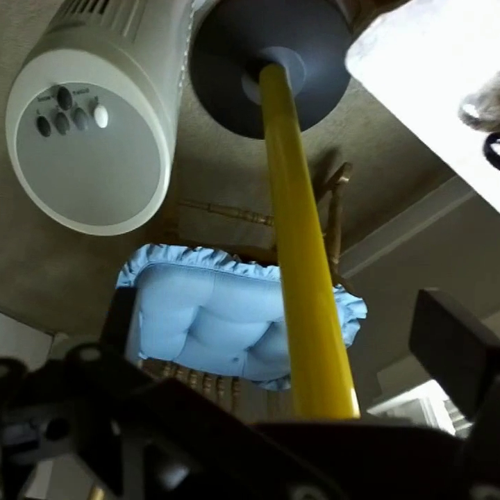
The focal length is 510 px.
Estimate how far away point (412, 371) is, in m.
1.105
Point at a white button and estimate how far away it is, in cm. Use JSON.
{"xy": [101, 115], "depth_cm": 41.8}
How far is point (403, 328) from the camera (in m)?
1.184
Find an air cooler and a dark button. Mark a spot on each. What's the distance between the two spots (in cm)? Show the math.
Air cooler: pixel (98, 84), depth ≈ 41.1 cm
Dark button: pixel (43, 123), depth ≈ 43.1 cm
Gap across the image ≈ 5.7 cm
Depth gap = 43.1 - 41.1 = 2.0 cm
Distance = √(gap across the image² + depth gap²) = √(5.7² + 2.0²) = 6.0 cm
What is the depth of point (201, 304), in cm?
100.0
